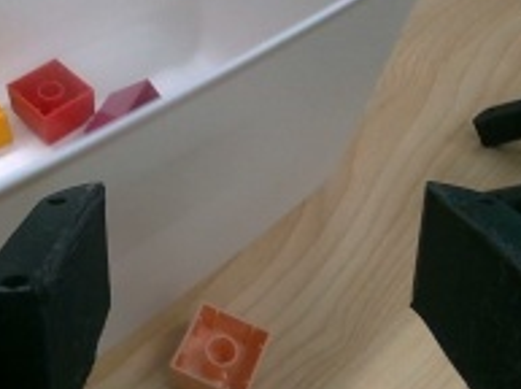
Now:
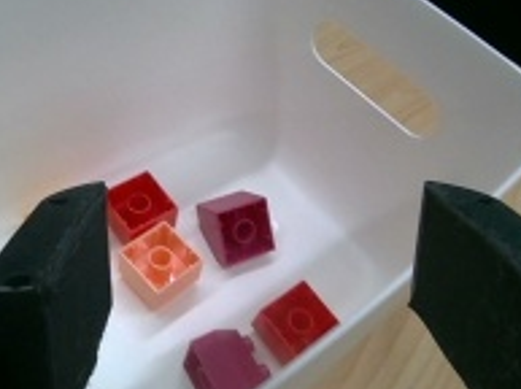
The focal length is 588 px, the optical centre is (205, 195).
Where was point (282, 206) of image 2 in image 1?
hidden
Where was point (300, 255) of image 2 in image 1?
hidden
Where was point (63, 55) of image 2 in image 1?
out of view
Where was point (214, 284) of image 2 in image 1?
hidden
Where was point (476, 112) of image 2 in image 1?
out of view
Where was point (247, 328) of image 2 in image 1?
hidden
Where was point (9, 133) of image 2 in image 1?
out of view
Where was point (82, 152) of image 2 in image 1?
out of view
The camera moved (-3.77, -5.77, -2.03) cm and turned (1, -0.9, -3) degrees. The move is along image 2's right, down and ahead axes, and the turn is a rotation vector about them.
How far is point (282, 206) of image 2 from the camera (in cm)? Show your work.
Same point in image 1: hidden, so can't triangulate
Depth ≈ 35.8 cm
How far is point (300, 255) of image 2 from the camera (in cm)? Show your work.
Same point in image 1: hidden, so can't triangulate
Depth ≈ 34.0 cm
